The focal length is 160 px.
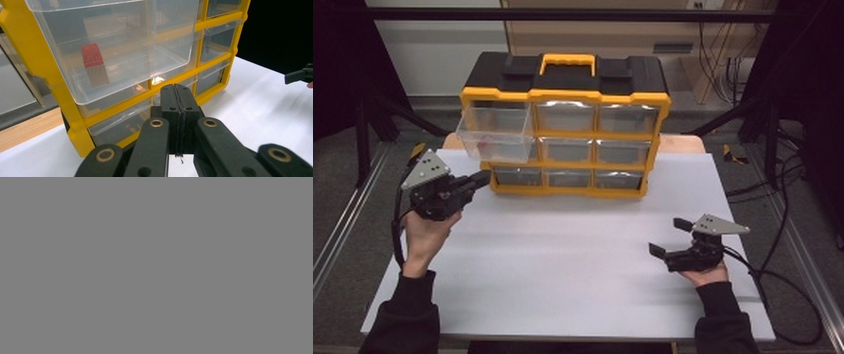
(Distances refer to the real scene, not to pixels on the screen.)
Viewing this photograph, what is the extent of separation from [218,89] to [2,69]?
135.3 cm

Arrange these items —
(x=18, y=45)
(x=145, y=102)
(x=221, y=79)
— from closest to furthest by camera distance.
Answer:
(x=18, y=45)
(x=145, y=102)
(x=221, y=79)

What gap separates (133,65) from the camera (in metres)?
0.131

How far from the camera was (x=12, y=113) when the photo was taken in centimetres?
121.1

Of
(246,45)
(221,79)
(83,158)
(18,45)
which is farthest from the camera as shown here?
(246,45)

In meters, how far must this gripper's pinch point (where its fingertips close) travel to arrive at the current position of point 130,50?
0.049

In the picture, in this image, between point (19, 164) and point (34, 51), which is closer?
point (34, 51)

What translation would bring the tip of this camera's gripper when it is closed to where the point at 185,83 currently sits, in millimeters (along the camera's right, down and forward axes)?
(50, -17, 218)

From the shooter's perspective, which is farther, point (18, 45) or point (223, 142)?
point (18, 45)

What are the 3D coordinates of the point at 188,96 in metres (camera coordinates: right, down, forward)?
(0.020, 0.005, 0.099)

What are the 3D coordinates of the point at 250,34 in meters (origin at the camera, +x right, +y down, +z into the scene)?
(0.671, -0.389, 1.139)

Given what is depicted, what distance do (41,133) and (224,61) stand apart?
456 millimetres

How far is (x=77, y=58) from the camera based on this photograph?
3.99 inches

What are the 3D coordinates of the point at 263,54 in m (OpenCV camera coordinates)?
(0.740, -0.234, 1.108)

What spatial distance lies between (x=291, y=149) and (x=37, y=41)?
445 mm

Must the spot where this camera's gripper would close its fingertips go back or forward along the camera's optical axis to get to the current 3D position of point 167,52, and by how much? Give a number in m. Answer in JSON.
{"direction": "forward", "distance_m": 0.030}

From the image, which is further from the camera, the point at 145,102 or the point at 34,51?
the point at 145,102

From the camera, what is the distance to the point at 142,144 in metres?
0.060

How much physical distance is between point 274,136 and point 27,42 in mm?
441

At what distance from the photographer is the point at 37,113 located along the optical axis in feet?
4.194

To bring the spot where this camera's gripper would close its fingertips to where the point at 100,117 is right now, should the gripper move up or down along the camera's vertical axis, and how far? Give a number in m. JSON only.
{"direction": "down", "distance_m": 0.036}

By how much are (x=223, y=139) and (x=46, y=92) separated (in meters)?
1.777

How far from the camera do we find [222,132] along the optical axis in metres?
0.067

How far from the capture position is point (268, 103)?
1.371 ft

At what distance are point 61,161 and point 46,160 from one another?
3.1 cm

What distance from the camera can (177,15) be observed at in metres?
0.128

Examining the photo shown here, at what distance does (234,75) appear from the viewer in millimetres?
525
